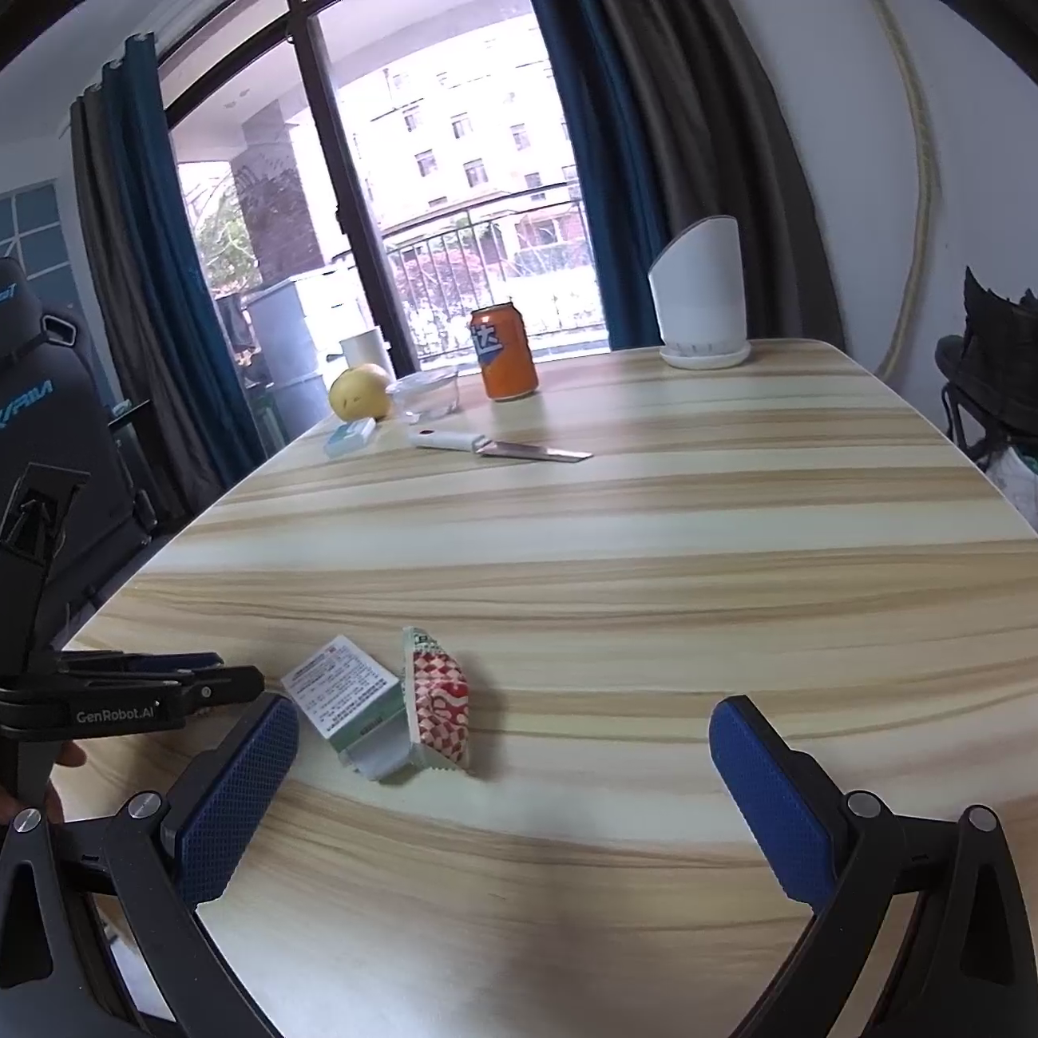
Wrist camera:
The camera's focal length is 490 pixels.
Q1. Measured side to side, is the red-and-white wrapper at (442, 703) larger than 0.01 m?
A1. yes

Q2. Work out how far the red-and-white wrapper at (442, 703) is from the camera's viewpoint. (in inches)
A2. Its depth is about 6.7 in.

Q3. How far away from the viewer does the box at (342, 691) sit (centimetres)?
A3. I'd say 19.6 cm.

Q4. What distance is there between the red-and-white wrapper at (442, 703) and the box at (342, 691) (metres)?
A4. Approximately 0.054 m.

